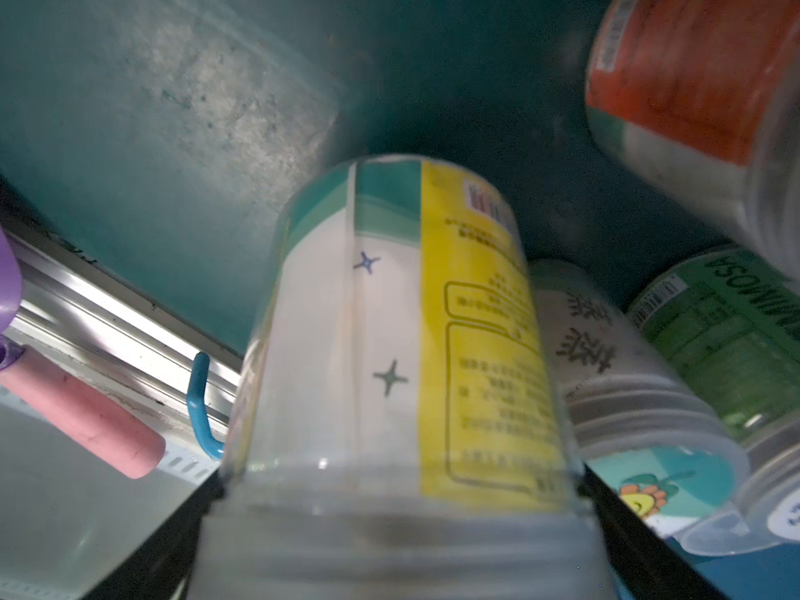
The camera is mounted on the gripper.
Question: If the robot visits the flanked jar near <396, 339> first and then the green-labelled jar near <745, 334>, which way does it travel between them, left or right?
1: right
2: left
Answer: 1

Question: If a detector's box for the green-labelled jar near <745, 334> landed squarely on the flanked jar near <396, 339>, is the box displaced to the right or left of where it belongs?
1: left
2: right
Answer: 1

Question: If two balls were rolled at equal speed straight from the camera, one to the green-labelled jar near <745, 334> and one to the flanked jar near <396, 339>, which object would be hit first, the flanked jar near <396, 339> or the green-labelled jar near <745, 334>?
1: the green-labelled jar
2: the flanked jar
Answer: 2

Question: A robot must reject the incorrect claim about distance to the camera. Which does it reject: the green-labelled jar near <745, 334> is nearer or the flanked jar near <396, 339> is nearer?
1: the green-labelled jar is nearer
2: the flanked jar is nearer
Answer: 1

Question: If the arm jogs its gripper a bit to the left in the camera image, does that move it toward or away from the orange-labelled jar near <682, 78>?
1: toward
2: away from
Answer: 2

